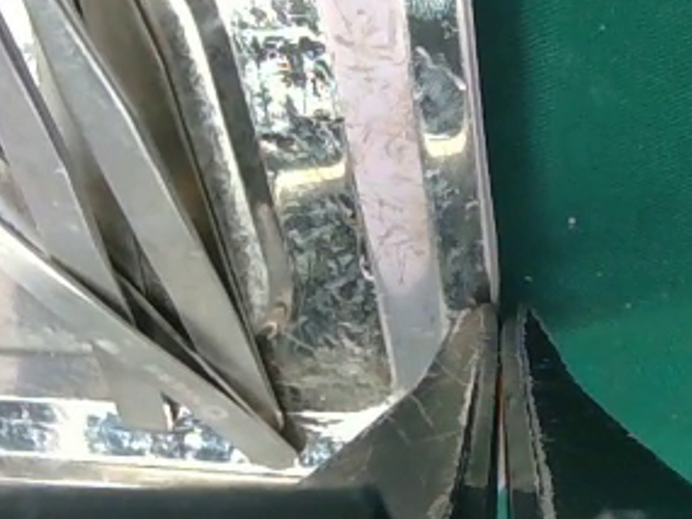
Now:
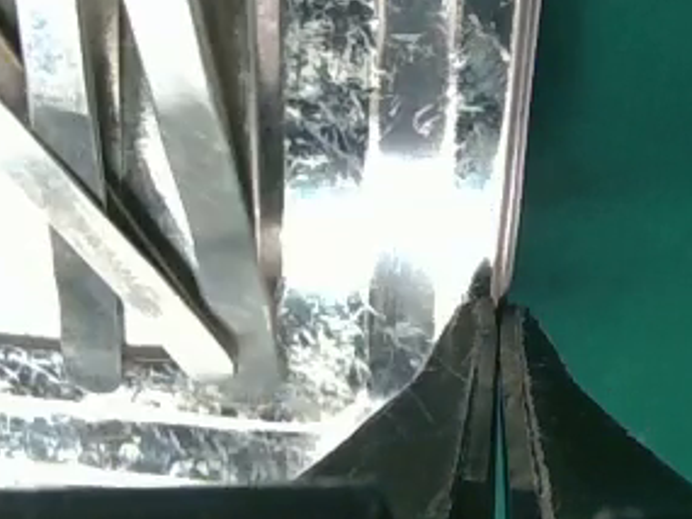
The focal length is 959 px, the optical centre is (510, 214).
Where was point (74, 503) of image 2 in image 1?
on the gripper
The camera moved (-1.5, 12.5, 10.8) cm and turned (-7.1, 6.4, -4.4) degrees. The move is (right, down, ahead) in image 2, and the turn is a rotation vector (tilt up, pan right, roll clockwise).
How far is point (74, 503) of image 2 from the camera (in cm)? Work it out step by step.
Same point in image 1: it moves with the camera, so can't triangulate
Estimated depth ≈ 3.4 cm
